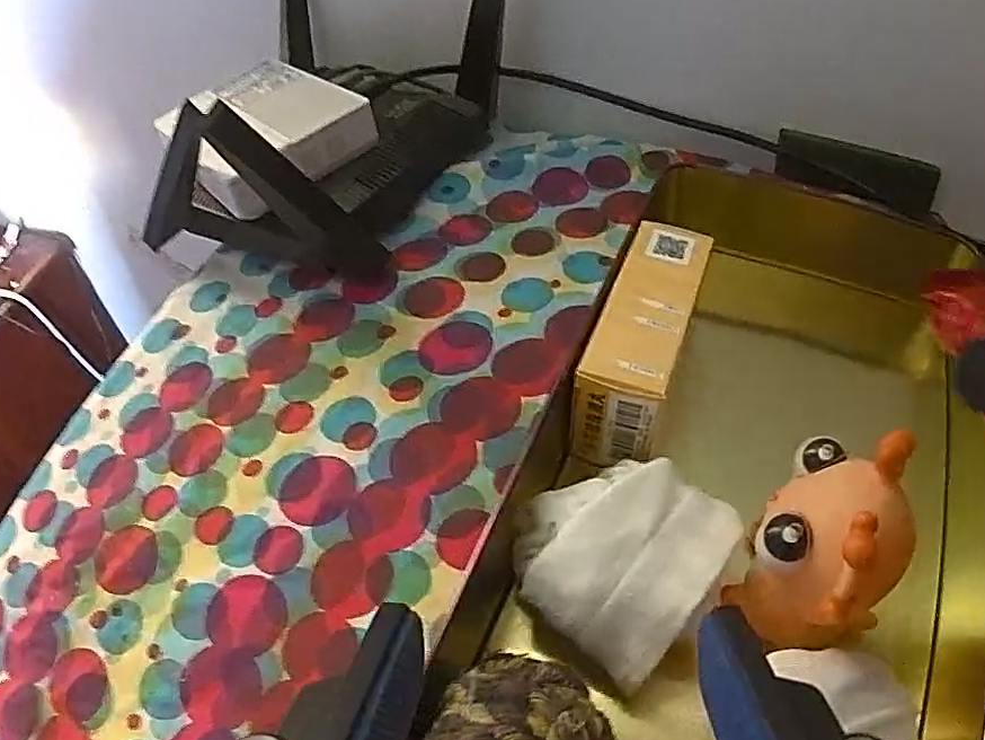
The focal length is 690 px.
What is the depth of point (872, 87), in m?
0.324
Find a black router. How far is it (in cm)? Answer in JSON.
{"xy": [334, 222], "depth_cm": 29.0}
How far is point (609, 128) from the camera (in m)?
0.402
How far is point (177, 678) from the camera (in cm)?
21.8
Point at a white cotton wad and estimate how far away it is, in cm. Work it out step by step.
Location: (622, 558)
Edge pixels: (555, 627), (685, 483)
Apparent span = sqrt((685 - 555)^2 + (627 - 483)^2) = 194 px
Real span ≈ 5.9 cm
Depth = focal length * real span / apparent span = 690 * 5.9 / 194 = 21.0 cm
